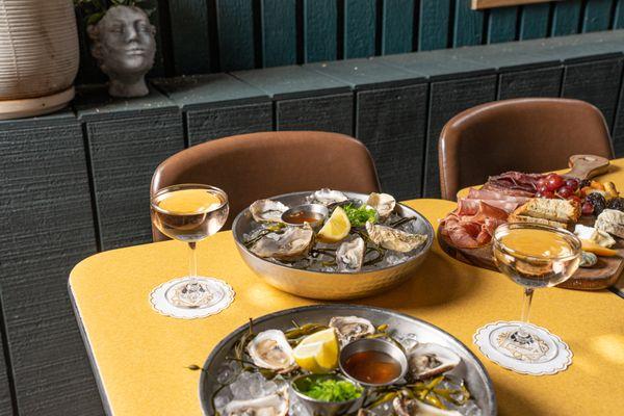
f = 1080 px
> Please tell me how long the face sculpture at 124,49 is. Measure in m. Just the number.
0.158
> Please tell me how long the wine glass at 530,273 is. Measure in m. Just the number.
0.153
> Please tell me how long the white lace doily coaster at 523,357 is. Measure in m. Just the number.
0.103
